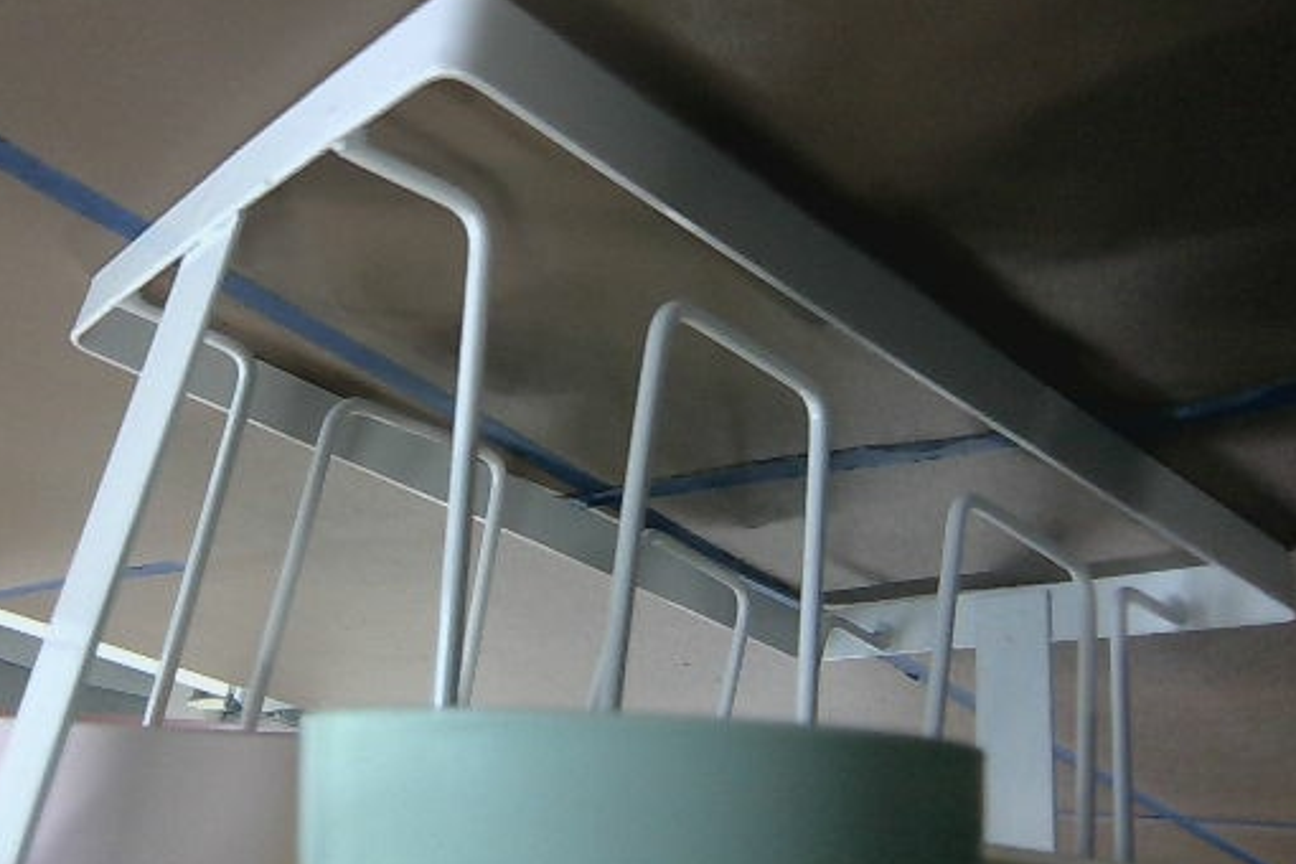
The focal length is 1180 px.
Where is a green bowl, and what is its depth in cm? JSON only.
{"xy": [433, 811], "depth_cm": 10.4}
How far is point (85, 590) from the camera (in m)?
0.158
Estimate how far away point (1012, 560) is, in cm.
28.7
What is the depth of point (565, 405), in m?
0.252
